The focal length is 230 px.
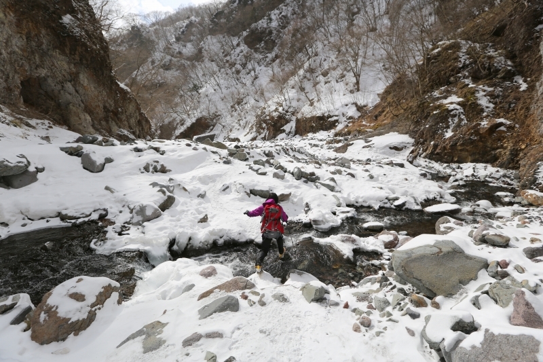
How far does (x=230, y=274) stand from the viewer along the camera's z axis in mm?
4504

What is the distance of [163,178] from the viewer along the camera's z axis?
27.9ft

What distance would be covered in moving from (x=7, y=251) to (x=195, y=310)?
16.5 feet

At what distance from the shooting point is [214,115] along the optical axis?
139 feet

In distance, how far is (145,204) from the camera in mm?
6559

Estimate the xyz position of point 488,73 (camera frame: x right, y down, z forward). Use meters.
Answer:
(11.05, -5.50, 11.80)

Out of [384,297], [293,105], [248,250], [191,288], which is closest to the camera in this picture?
[384,297]

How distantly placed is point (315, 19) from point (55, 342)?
155ft

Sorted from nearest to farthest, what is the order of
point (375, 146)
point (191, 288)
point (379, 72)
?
1. point (191, 288)
2. point (375, 146)
3. point (379, 72)

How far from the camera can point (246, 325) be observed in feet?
9.16

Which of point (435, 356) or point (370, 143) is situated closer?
point (435, 356)

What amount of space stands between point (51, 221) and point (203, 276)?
4.98 m

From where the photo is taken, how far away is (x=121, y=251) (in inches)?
213

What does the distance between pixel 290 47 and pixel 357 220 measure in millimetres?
40600

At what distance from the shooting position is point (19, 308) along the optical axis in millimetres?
3059

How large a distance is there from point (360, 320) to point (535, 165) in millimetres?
8995

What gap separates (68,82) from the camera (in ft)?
41.8

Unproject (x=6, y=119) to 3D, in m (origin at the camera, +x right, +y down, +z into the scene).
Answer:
(-11.06, -2.55, 9.66)

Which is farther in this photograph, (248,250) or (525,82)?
(525,82)

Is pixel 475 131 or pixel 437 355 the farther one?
pixel 475 131

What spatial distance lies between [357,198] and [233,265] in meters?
5.13

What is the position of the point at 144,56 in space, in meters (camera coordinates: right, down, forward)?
(-13.63, -13.30, 24.78)

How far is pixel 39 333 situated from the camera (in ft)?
9.19
